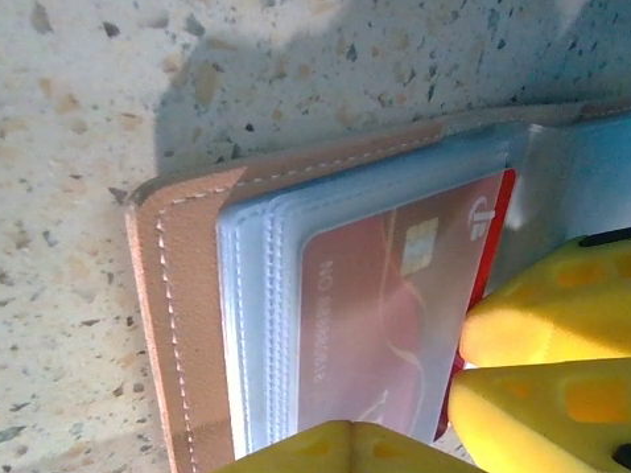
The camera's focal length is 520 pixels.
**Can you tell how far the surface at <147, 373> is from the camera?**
Estimated at 3.4 inches.

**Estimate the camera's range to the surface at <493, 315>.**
Somewhere near 4.6 inches.

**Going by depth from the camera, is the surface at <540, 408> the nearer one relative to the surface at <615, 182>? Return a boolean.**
True

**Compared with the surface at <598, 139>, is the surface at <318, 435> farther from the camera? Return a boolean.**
False

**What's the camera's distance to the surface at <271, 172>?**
Its depth is about 3.0 inches.

